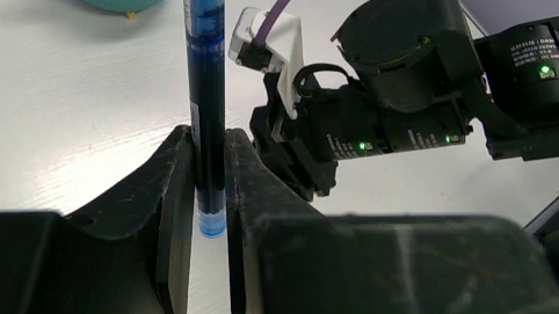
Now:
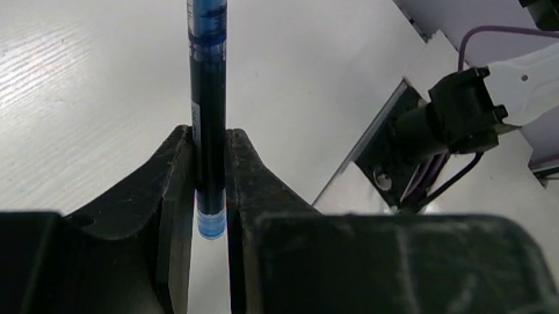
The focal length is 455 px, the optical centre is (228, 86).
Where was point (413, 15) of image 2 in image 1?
out of view
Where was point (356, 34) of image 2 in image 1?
hidden
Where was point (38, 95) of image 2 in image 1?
hidden
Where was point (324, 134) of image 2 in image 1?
hidden
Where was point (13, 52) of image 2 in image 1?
hidden
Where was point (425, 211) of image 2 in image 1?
out of view
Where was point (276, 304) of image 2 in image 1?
on the gripper
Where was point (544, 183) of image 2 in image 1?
out of view
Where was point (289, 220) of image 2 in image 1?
on the gripper
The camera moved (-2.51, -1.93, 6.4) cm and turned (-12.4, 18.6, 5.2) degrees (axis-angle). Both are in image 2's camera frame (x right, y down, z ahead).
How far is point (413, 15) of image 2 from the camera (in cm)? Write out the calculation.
Same point in image 1: out of view, so can't triangulate
Estimated depth: about 79.8 cm
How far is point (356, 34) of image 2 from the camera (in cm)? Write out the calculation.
Same point in image 1: hidden, so can't triangulate
Estimated depth: about 64.6 cm
